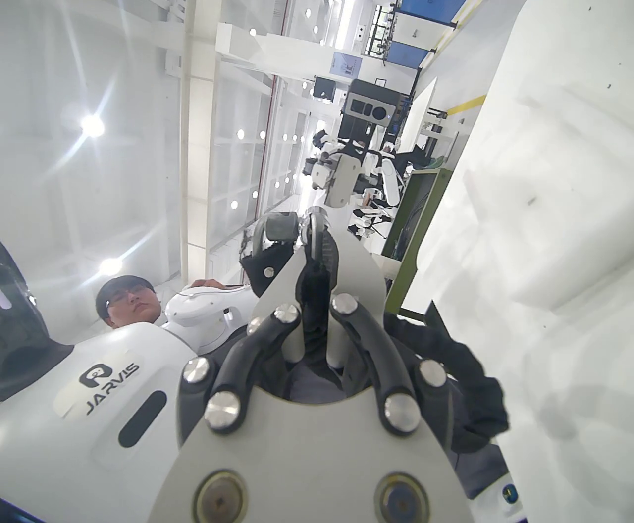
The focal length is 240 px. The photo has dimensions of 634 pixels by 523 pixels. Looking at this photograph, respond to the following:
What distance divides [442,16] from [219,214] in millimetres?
5480

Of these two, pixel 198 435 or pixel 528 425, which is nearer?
pixel 198 435

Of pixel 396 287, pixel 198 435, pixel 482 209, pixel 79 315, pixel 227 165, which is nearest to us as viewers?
pixel 198 435

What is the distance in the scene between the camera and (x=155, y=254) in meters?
4.05

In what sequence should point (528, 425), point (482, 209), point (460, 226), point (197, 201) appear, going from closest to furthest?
point (528, 425), point (482, 209), point (460, 226), point (197, 201)

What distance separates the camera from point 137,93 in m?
2.96

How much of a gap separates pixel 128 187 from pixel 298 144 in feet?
13.15

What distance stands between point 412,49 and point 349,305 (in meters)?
6.85

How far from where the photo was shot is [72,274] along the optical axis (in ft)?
9.44

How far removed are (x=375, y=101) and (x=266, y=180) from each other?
6227mm

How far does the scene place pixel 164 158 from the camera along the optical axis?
144.25 inches

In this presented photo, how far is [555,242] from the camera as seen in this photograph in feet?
0.73

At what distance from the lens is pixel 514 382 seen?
0.789 ft

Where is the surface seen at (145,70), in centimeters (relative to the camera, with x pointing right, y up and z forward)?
(-228.5, 241.9, 295.5)

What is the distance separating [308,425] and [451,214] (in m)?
0.54

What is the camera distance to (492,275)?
32.4cm

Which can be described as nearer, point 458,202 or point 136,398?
point 136,398

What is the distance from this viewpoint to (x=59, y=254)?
267.9 cm

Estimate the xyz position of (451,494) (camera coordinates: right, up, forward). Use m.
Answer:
(0.028, -0.050, 0.044)

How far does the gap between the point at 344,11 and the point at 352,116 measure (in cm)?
747.7

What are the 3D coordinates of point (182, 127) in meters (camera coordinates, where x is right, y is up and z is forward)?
(-2.124, 1.964, 3.633)

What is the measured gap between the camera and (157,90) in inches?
125.79

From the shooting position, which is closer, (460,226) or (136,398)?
(136,398)
